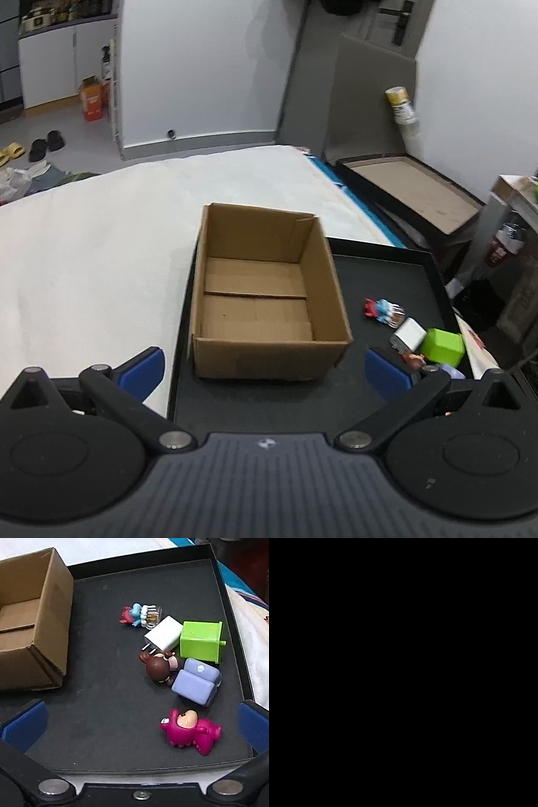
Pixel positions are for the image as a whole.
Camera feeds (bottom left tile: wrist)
Do you know how wide the white charger at (165, 634) is?

Approximately 4.8 cm.

